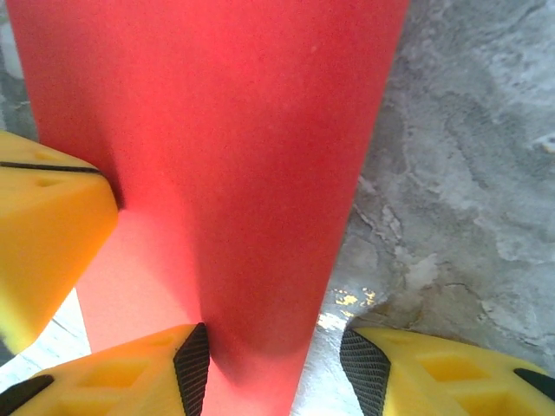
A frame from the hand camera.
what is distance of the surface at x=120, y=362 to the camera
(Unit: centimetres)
7.1
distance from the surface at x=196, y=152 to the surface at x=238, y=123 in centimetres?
1.3
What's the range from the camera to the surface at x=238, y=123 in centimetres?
6.8
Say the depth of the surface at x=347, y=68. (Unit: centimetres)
5.7
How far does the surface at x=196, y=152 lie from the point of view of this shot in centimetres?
7.5
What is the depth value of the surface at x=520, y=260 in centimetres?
6.4
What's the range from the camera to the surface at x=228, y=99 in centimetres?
6.7
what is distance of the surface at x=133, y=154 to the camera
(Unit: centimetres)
8.4
